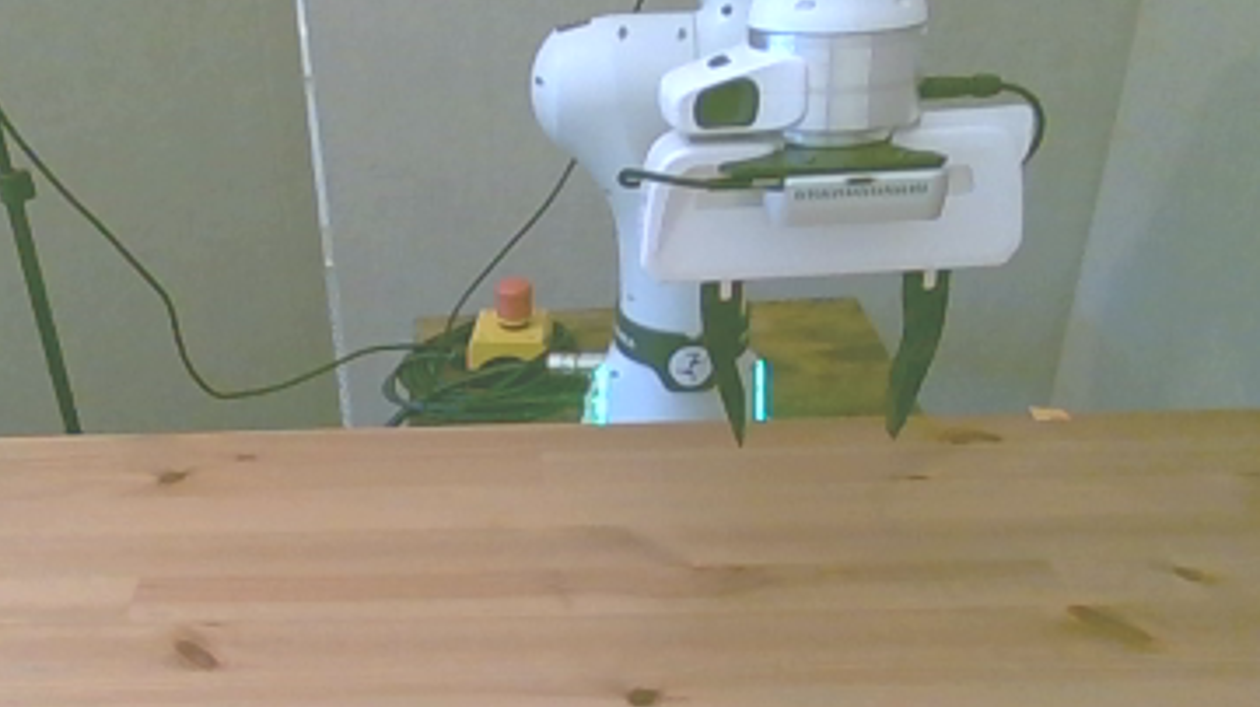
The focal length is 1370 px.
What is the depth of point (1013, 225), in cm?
70.7
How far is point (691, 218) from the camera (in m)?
0.708
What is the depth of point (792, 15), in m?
0.649
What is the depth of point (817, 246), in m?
0.714
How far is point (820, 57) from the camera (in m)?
0.649
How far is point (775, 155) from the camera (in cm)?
68.4
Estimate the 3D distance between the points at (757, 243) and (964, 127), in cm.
11.4
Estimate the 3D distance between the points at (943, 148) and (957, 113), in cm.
2.2
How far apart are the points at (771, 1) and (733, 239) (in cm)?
11.6
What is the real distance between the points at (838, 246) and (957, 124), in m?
0.081
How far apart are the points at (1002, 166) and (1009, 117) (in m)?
0.026
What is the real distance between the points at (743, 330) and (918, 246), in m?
0.098
